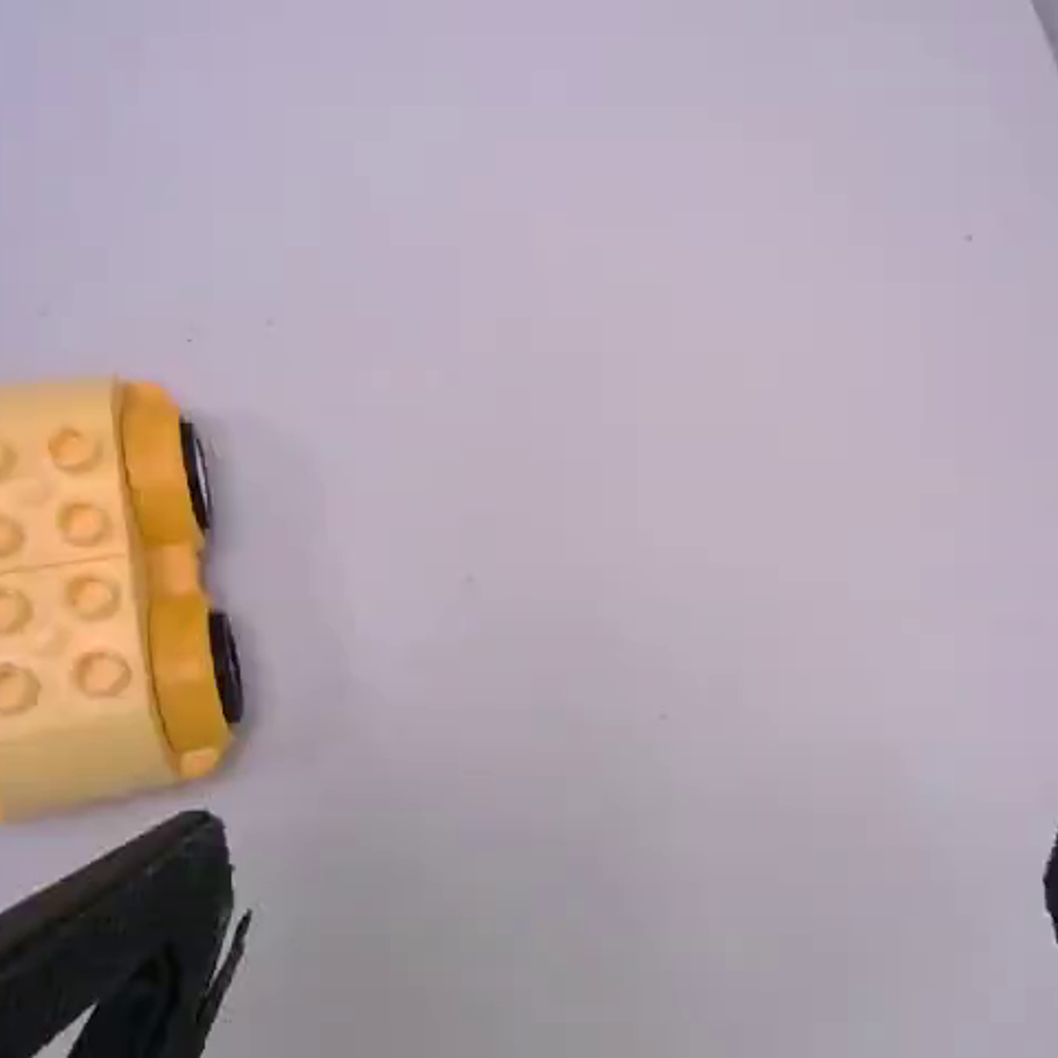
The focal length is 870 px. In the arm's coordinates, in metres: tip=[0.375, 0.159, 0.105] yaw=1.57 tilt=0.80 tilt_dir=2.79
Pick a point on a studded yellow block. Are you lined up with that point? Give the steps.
Studded yellow block: at (60, 497)
Going straight down, the gripper lands at: (464, 822)
Error right in the picture ≈ -0.092 m
Error up in the picture ≈ 0.066 m
Picture right, in the arm's axes = (cos(yaw), sin(yaw)) = (cos(1.57), sin(1.57)) = (0.001, 1.000)
Picture up, in the arm's axes = (-sin(yaw), cos(yaw)) = (-1.000, 0.001)
Move = error right × picture right + error up × picture up = -0.092 × (0.001, 1.000) + 0.066 × (-1.000, 0.001) = (-0.066, -0.092) m
New position = tip + move = (0.375, 0.159) + (-0.066, -0.092) = (0.309, 0.067) m
Length of the move = √((-0.066)² + (-0.092)²) = 0.113 m
Lined up (within 0.02 m)? 0.113 ≥ 0.02, so no
